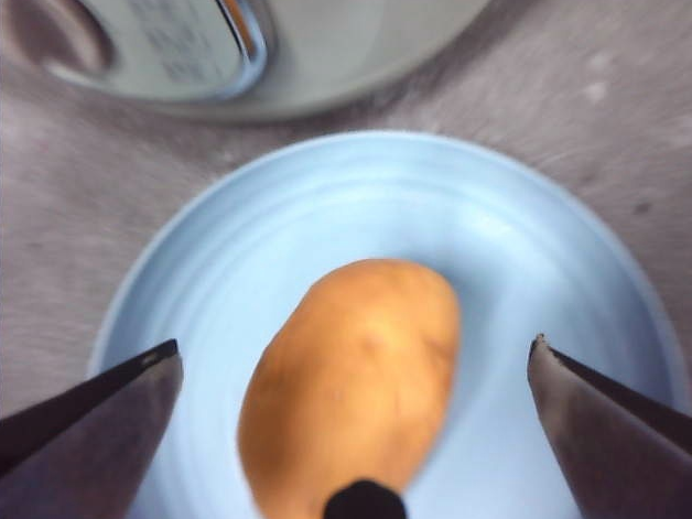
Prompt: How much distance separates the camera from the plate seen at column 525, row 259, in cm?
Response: roughly 19.3 cm

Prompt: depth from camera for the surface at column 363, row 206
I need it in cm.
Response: roughly 20.3 cm

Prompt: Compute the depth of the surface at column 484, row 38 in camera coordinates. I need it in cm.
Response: roughly 22.7 cm

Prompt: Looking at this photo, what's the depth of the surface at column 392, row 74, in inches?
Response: roughly 7.5 in

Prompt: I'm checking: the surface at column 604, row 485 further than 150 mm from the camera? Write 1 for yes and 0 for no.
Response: 0

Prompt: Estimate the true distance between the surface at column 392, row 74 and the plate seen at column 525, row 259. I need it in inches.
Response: roughly 3.5 in

